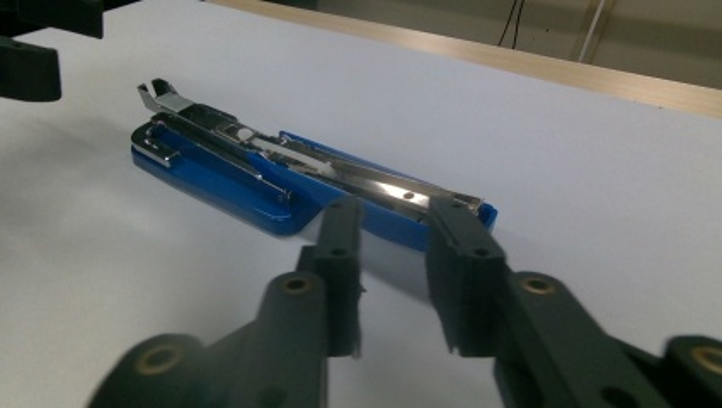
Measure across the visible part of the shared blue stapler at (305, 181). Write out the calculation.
Real size ≈ 4.5 cm
Edges: (286, 233), (319, 145)
Size in the image = sqrt((319 - 286)^2 + (233 - 145)^2) = 94 px
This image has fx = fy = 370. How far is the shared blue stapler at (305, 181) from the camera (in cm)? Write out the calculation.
Distance = focal length * real size / size in the image = 370 * 4.5 / 94 = 17.7 cm
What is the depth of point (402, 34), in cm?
42.2
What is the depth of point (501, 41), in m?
1.26
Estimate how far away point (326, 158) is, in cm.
17.1
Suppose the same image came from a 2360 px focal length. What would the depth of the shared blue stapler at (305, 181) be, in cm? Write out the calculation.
Distance = focal length * real size / size in the image = 2360 * 4.5 / 94 = 113.0 cm
